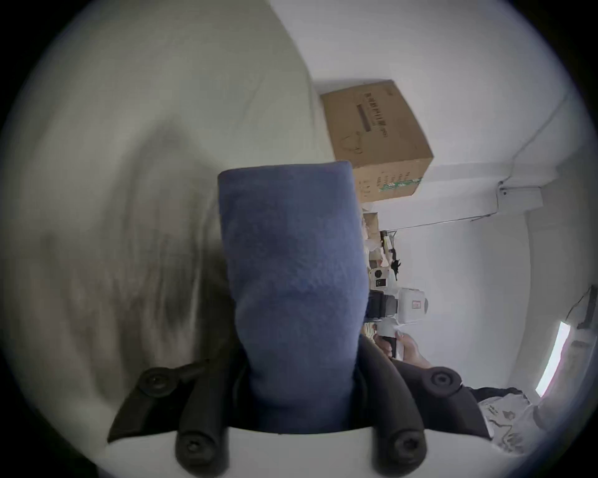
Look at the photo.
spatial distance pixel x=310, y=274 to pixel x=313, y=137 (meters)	0.452
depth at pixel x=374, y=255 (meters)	1.780
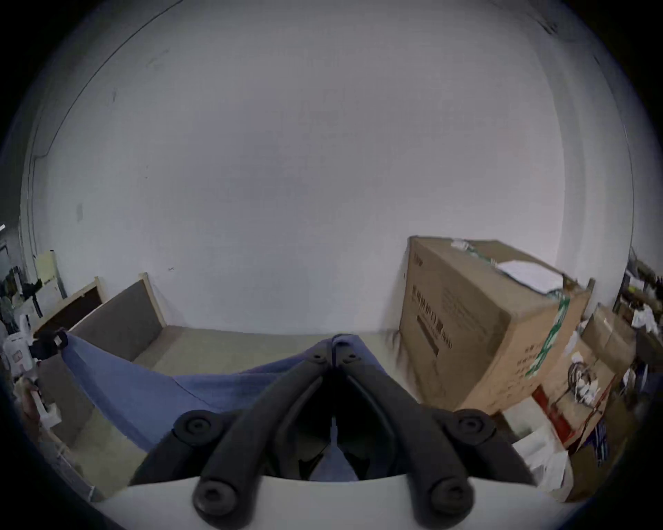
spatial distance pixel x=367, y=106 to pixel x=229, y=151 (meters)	0.610
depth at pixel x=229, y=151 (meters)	0.677
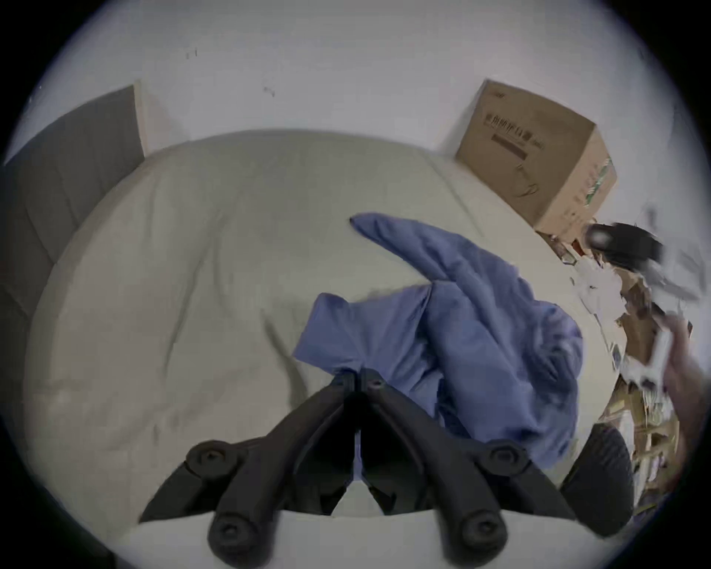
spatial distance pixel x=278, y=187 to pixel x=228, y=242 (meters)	0.167
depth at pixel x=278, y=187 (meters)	0.354
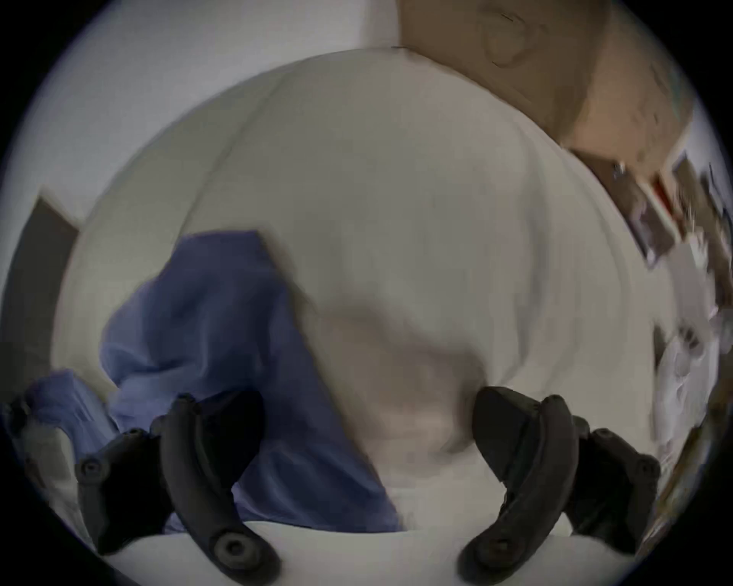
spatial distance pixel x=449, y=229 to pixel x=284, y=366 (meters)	0.096
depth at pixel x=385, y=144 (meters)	0.117
